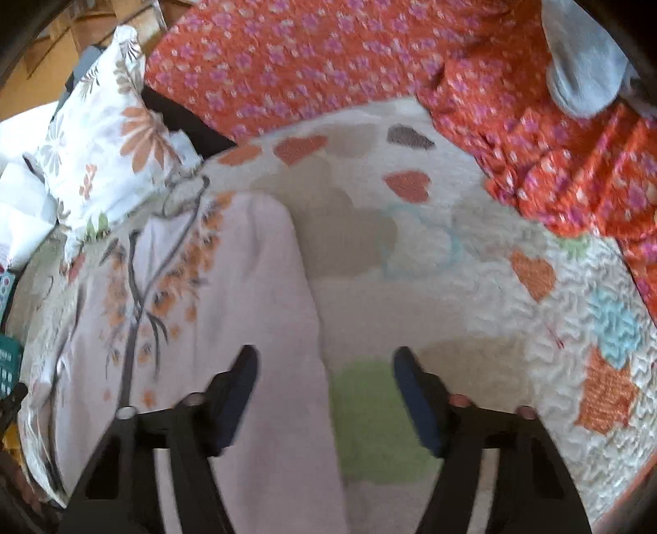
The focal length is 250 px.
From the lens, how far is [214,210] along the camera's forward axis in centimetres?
30.3

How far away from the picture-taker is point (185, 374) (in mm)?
183

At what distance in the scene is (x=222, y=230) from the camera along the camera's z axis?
274 millimetres

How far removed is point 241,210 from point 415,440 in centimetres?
29.3

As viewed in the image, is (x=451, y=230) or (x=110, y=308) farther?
(x=110, y=308)

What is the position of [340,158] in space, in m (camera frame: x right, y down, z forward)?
(0.021, -0.168, 0.315)

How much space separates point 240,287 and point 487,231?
248 millimetres

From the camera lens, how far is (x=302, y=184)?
0.979 feet

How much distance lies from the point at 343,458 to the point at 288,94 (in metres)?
0.559

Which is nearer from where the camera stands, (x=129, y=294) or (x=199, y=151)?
(x=129, y=294)

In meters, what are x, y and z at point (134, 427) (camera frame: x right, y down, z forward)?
(-0.060, 0.046, 0.053)

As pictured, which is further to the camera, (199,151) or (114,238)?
(199,151)

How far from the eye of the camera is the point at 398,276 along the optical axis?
0.682 feet

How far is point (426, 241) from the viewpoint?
0.727 feet

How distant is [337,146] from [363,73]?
228 millimetres

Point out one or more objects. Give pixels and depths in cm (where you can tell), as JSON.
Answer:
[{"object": "quilt", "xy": [472, 296], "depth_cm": 18.1}, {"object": "blanket", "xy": [329, 54]}]

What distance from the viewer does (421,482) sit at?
114mm

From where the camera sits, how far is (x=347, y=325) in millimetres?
192
